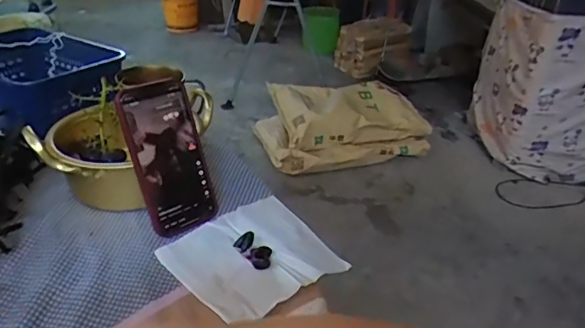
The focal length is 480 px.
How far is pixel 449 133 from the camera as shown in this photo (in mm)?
2717

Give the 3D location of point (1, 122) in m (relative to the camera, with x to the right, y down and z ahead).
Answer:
(-0.417, -0.060, 0.689)

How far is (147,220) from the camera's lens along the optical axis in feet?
1.748

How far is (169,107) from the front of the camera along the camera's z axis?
1.705 feet

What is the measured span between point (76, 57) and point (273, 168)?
1.432 meters

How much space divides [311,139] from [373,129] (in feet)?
1.118

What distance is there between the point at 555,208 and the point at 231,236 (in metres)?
2.019

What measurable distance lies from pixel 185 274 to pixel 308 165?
172.6 centimetres

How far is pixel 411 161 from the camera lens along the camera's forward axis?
7.487 ft

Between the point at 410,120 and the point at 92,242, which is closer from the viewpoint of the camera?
the point at 92,242

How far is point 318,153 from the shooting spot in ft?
7.252

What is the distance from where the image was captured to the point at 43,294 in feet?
1.473

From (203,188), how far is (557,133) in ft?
7.161

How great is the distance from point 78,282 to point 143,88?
8.08 inches

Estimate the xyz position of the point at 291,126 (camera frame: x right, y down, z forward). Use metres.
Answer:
(-0.005, -0.175, 2.224)

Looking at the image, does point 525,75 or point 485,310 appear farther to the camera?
point 525,75

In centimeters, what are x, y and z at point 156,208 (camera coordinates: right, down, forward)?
(-14.4, 4.7, 51.1)

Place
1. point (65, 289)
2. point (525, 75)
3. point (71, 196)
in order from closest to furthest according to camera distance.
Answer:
point (65, 289), point (71, 196), point (525, 75)

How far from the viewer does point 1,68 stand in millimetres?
827

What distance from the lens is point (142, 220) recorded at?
0.535 m

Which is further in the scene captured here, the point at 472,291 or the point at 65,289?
the point at 472,291

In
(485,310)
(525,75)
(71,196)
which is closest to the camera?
(71,196)

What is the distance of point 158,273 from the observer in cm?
47.4
